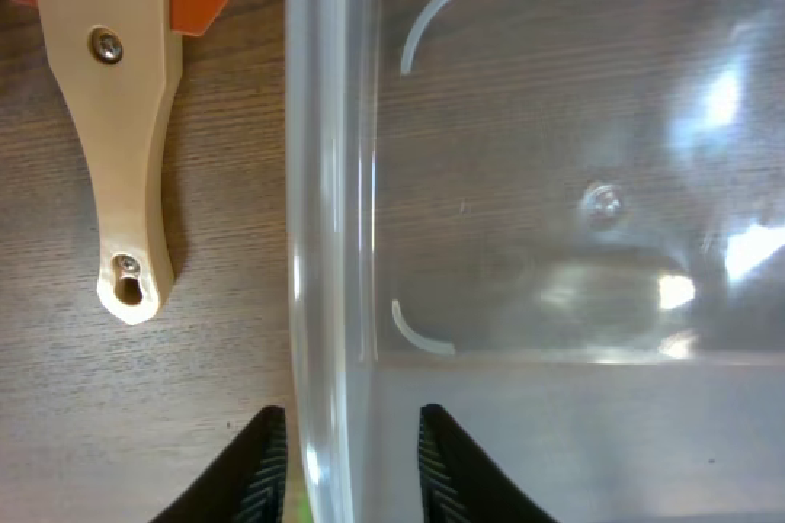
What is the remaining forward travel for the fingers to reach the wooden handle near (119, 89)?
Close to 7.9 cm.
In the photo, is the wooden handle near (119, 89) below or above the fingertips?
In the photo, the wooden handle near (119, 89) is above the fingertips.
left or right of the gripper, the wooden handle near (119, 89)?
Left.
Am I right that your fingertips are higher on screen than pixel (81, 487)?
Yes.
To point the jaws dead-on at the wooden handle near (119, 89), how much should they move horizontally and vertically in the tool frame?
Shift 7.0 cm left and 5.7 cm up.
